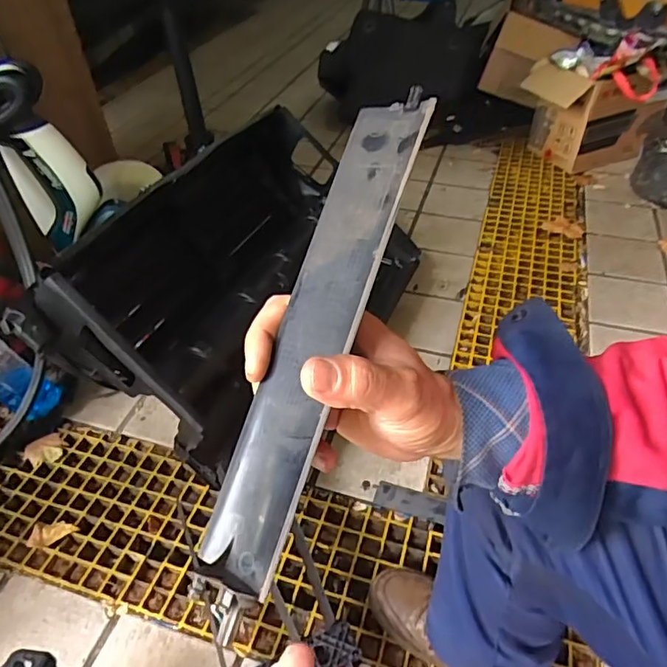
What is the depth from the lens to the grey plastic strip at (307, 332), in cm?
29.8
